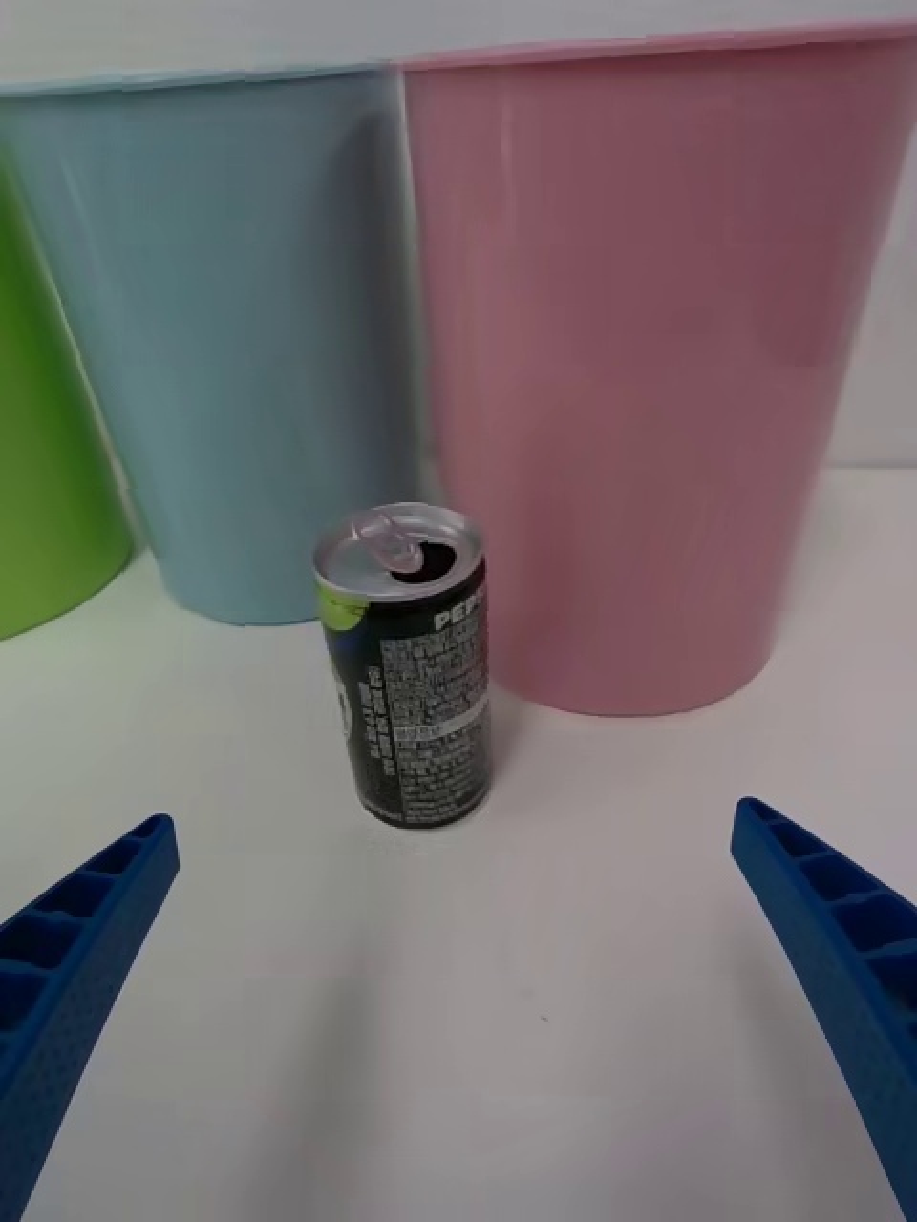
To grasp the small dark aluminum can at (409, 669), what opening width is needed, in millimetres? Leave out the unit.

48

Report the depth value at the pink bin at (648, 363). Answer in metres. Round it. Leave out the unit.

0.22

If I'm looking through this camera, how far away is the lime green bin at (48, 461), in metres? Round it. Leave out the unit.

0.36

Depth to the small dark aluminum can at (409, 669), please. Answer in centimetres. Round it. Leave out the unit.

22

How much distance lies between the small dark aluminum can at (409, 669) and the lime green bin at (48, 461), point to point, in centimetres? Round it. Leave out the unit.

25

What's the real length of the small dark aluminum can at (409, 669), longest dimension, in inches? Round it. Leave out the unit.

4

